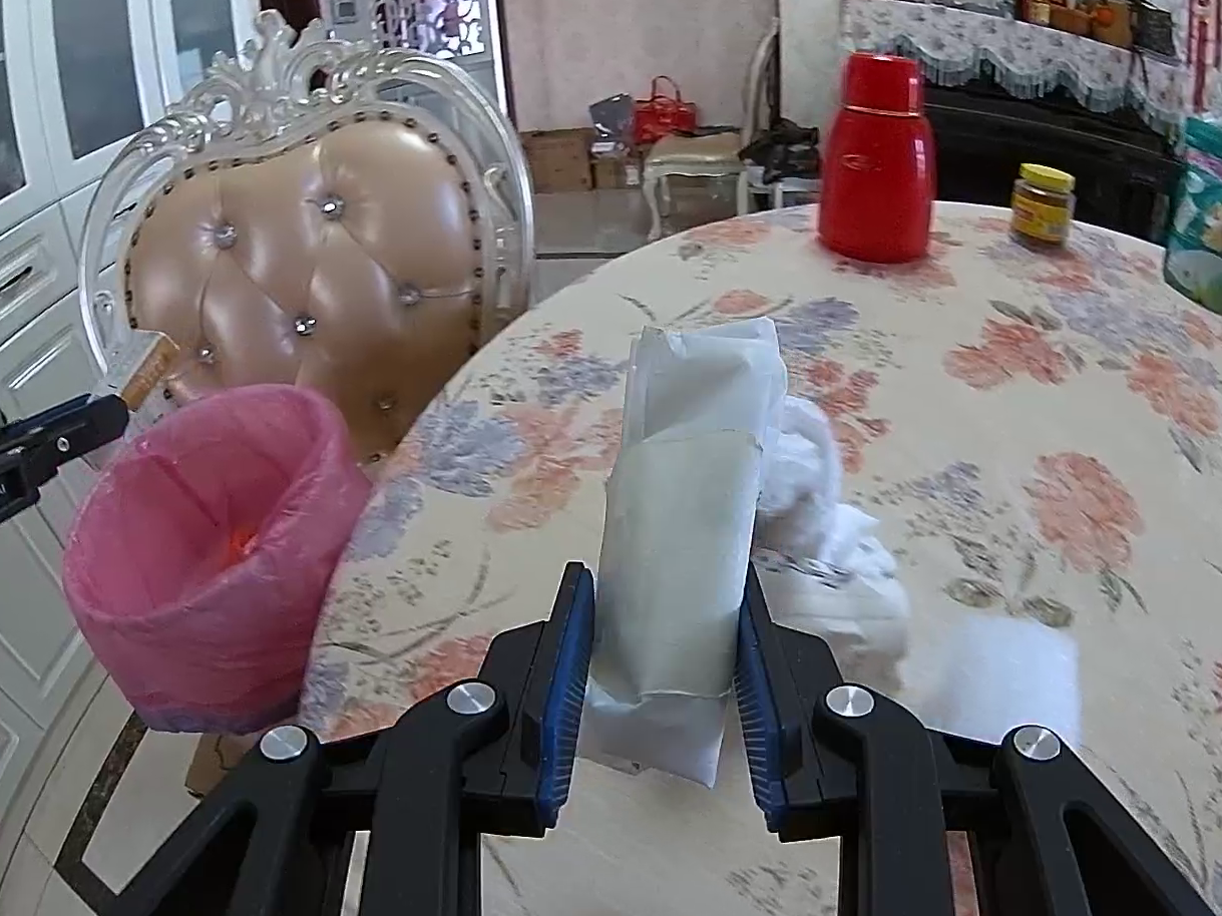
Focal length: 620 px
Q: quick depth q: does the long white paper-and-plastic packet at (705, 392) need to go farther from the cam or closer to the cam to get to the yellow-lidded jar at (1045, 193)?
A: Farther
Q: If the yellow-lidded jar were slid to the long white paper-and-plastic packet, which way would it move in the image, down or up?
A: Down
Q: Horizontal direction for moving the yellow-lidded jar to the long white paper-and-plastic packet? (left/right)
A: Left
